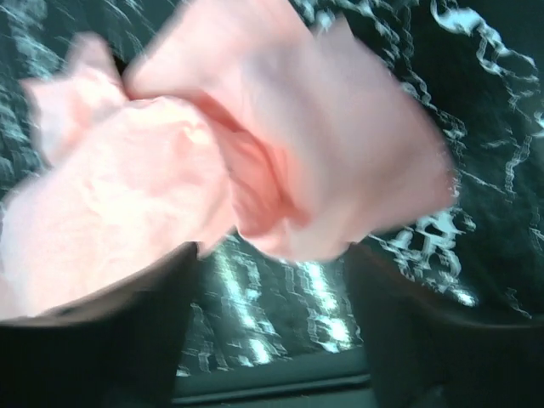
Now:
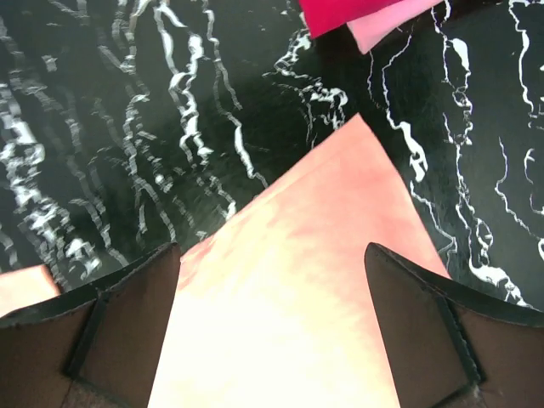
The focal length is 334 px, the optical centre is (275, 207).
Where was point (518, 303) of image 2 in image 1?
[498, 52]
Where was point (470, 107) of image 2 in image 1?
out of view
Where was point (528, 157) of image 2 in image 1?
out of view
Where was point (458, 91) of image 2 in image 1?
out of view
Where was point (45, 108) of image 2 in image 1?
out of view
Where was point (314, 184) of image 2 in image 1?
out of view
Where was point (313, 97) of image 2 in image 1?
out of view
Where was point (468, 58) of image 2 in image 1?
out of view
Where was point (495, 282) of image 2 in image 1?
[467, 31]
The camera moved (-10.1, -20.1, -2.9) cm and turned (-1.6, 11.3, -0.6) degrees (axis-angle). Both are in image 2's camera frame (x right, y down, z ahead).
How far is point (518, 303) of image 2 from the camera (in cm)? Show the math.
Same point in image 1: (498, 52)
Lens distortion: small
Corrected for the turn = (498, 52) rotated by (1.6, -11.3, 0.6) degrees = (416, 59)
Shift in y = 59 - 303 = -244 px
Pixels from centre = 59 - 207 = -148 px
Depth = (focal length * move down - pixels from centre * move ahead) / shift = (334 * (-20.1) - (-148) * (-2.9)) / (-244) = (-6713.4 - 429.2) / (-244) = -7142.6 / (-244) = 29.3 cm
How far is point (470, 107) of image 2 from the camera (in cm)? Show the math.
Same point in image 1: out of view, so can't triangulate
Estimated depth: about 26.8 cm
